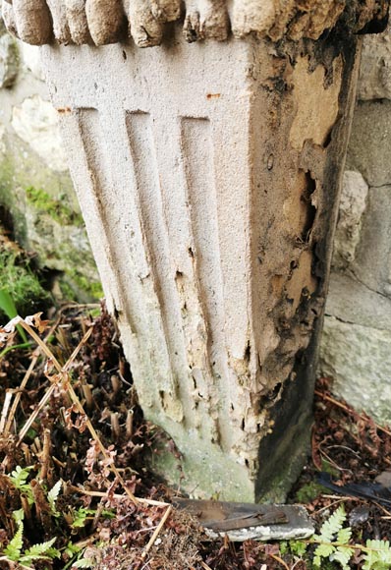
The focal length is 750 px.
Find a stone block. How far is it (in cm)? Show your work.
Location: (211, 237)
Edge pixels: (176, 28), (251, 500)
Apparent span = √((251 - 176)² + (500 - 28)²) = 478 px
Real span ≈ 54.8 cm
Distance = focal length × real span / apparent span = 750 × 54.8 / 478 = 86.0 cm
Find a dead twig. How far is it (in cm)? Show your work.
Location: (73, 395)
Edge pixels: (22, 318), (136, 503)
Apparent span = √((136 - 22)² + (503 - 318)²) = 217 px
Real span ≈ 26.8 cm
Distance = focal length × real span / apparent span = 750 × 26.8 / 217 = 92.6 cm
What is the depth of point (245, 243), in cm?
79.8
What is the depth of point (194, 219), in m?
0.827
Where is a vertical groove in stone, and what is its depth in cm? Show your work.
Location: (207, 261)
Edge pixels: (195, 120), (225, 447)
Apparent span = √((225 - 195)² + (447 - 120)²) = 328 px
Real span ≈ 36.8 cm
Distance = focal length × real span / apparent span = 750 × 36.8 / 328 = 84.1 cm
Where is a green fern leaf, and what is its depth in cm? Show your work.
Location: (15, 544)
Edge pixels: (10, 559), (22, 523)
Apparent span = √((22 - 10)² + (559 - 523)²) = 38 px
Real span ≈ 4.8 cm
Distance = focal length × real span / apparent span = 750 × 4.8 / 38 = 94.7 cm
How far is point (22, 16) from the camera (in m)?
0.782
